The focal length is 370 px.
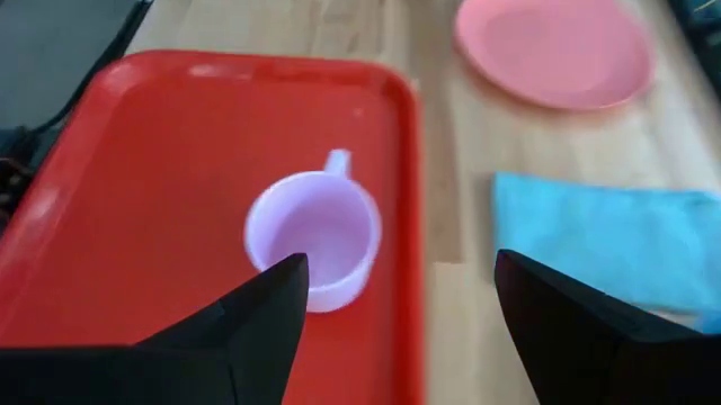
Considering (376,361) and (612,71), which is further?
(612,71)

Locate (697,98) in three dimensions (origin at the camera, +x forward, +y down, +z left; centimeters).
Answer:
(44.1, -12.7, -40.1)

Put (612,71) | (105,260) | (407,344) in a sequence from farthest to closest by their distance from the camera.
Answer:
(612,71) → (105,260) → (407,344)

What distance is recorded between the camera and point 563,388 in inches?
2.94

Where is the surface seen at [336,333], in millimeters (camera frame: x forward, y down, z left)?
(296, 107, 26)

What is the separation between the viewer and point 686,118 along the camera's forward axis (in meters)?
0.425

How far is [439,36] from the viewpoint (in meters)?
0.479

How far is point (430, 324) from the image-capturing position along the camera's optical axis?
0.999 ft

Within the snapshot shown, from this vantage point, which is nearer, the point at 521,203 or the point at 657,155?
the point at 521,203

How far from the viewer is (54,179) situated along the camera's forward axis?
338 mm

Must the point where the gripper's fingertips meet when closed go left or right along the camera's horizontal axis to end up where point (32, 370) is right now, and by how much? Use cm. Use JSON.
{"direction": "left", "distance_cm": 4.2}

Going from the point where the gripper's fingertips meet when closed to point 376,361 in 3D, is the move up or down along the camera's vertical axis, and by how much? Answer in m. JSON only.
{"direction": "down", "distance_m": 0.107}

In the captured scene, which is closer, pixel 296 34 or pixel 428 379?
pixel 428 379

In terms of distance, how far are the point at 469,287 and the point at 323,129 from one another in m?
0.217

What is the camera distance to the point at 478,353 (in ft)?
0.968

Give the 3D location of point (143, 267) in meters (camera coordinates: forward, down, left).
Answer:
(0.318, 0.057, 0.197)

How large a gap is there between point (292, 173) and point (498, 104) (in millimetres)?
251

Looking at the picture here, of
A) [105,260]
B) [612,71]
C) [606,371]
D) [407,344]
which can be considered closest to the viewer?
[606,371]

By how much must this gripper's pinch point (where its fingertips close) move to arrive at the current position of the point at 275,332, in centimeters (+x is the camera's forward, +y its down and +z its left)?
(-3.3, 0.9, 3.0)

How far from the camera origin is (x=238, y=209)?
34.8cm

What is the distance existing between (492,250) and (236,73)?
343 mm

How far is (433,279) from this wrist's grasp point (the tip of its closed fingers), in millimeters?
225

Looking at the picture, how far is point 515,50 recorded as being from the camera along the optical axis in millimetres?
472

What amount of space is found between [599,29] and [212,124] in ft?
1.709

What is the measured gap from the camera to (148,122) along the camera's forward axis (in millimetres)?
390

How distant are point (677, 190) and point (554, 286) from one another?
0.399 meters

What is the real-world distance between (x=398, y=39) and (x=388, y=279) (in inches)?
12.58
